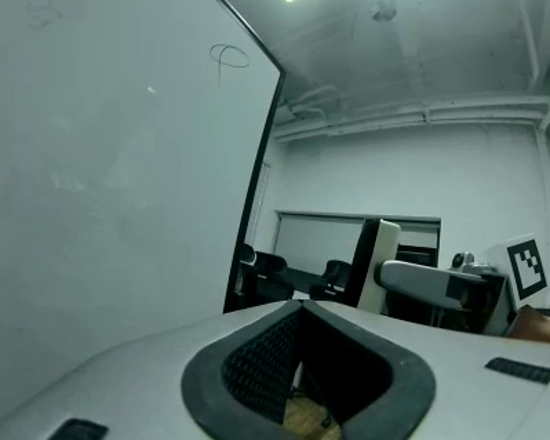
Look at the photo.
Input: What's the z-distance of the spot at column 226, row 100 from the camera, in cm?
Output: around 36.3 cm
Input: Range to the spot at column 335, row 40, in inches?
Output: around 70.1 in
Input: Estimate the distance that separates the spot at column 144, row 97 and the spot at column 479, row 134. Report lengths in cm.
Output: around 279.5 cm
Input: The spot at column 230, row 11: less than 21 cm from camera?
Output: no
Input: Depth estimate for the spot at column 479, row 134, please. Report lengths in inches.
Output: around 59.6 in
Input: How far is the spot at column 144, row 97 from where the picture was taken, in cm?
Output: around 24.9 cm
